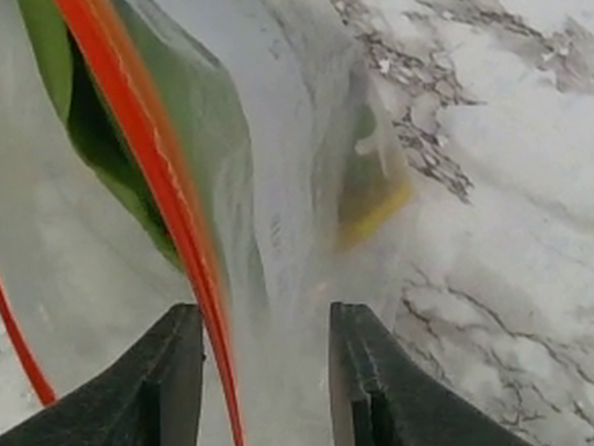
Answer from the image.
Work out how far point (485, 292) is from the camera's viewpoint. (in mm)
376 millimeters from the camera.

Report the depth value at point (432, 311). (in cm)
It's roughly 37.6 centimeters from the lens.

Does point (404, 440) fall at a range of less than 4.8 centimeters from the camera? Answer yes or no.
No.

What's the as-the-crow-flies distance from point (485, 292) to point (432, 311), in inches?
roughly 1.0 inches

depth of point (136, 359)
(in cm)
About 11.1 centimeters.

